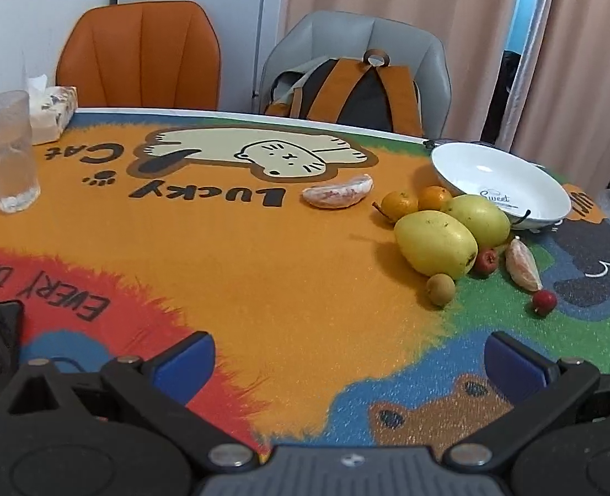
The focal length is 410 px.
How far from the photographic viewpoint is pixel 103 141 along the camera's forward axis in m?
0.550

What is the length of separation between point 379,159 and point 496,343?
1.583ft

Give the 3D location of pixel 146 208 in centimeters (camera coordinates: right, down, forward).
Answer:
(-17.3, -4.1, 42.2)

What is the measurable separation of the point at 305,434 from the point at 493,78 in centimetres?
176.3

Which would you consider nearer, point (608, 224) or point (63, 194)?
point (63, 194)

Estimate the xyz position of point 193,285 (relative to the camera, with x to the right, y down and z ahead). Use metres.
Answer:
(-0.095, 0.032, 0.341)

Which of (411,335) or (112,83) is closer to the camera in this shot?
(411,335)

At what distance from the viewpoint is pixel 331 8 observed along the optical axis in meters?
1.436

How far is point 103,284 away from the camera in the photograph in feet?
1.075

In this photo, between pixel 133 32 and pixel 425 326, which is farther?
pixel 133 32

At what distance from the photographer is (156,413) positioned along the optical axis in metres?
0.073

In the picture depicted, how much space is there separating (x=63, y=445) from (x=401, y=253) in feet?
1.227

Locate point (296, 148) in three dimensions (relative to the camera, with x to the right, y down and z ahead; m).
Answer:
(-0.014, -0.142, 0.575)

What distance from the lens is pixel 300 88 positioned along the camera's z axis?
2.867ft

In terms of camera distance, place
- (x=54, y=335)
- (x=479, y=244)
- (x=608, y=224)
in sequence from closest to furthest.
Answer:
(x=54, y=335), (x=479, y=244), (x=608, y=224)

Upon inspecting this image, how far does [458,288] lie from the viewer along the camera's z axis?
1.206ft

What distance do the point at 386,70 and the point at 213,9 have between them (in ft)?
1.897

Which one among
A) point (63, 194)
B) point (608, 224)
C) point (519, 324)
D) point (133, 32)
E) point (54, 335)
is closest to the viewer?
point (54, 335)

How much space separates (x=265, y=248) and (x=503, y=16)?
1616 millimetres

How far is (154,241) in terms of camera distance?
382mm

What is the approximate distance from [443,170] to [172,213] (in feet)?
1.129

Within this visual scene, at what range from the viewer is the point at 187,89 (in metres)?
1.070

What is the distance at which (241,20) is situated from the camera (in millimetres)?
1078
